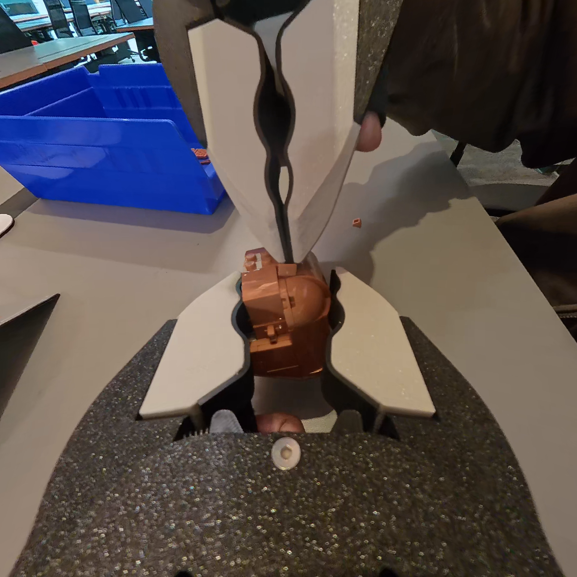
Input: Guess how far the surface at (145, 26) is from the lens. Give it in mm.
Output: 2735 millimeters.
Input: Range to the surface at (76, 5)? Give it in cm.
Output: 367.5 centimeters.
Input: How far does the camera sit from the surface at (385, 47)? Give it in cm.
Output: 7.9 centimeters.
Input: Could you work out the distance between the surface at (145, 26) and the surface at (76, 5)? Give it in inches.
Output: 90.3 inches.
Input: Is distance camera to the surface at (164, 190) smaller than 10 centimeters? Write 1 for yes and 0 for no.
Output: 0
